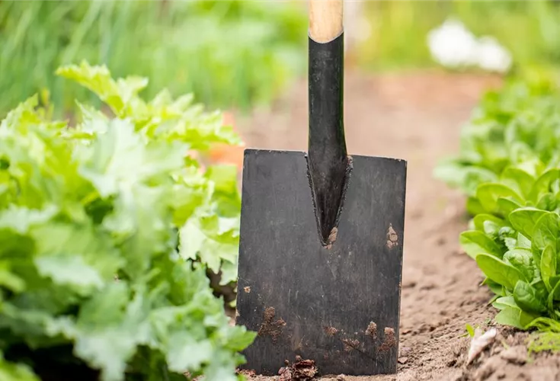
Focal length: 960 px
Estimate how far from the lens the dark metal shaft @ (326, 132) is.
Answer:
Estimated at 1.128 m.
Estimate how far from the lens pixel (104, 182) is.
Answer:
The camera is 0.851 m from pixel (104, 182).
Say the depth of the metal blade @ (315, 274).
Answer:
The depth is 1.097 m.
